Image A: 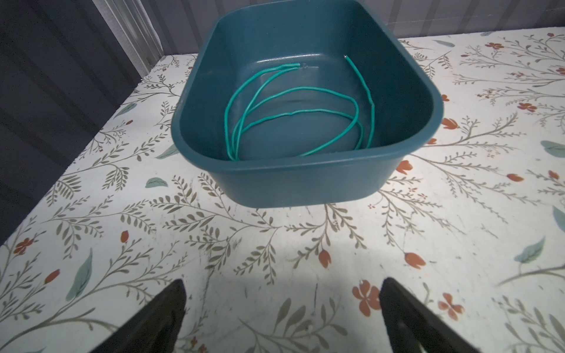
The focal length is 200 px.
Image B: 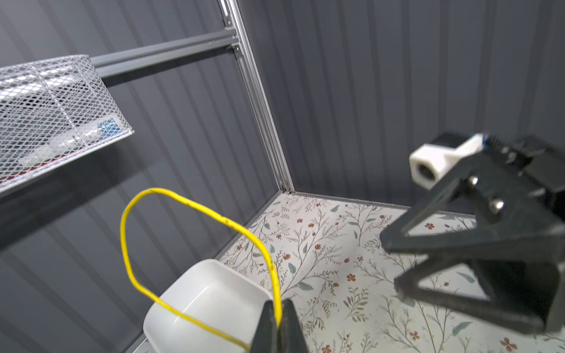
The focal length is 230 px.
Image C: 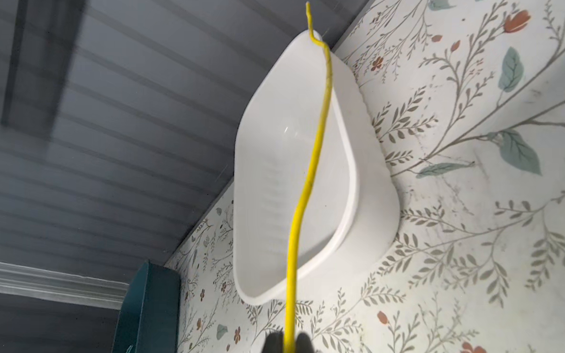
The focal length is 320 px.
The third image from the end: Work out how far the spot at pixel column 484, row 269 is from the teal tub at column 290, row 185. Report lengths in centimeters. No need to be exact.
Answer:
13 centimetres.
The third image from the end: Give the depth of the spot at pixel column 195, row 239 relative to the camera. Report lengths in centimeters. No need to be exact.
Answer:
15 centimetres.
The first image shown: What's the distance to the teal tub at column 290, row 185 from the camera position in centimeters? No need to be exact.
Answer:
12 centimetres.
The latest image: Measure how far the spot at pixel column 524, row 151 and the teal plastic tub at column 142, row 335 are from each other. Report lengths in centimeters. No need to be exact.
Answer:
53 centimetres.
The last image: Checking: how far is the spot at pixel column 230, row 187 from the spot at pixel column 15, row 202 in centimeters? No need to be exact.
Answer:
41 centimetres.
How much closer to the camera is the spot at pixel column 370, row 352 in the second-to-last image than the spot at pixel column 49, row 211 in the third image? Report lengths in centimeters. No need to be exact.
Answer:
32 centimetres.
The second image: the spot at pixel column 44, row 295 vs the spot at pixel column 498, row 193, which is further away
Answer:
The spot at pixel column 44, row 295.
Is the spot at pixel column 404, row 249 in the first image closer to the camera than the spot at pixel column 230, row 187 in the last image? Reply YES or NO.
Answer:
YES.
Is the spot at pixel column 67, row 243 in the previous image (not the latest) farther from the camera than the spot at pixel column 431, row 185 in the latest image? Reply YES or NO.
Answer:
YES.
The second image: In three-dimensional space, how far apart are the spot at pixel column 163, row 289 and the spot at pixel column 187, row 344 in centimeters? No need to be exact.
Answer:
15 centimetres.
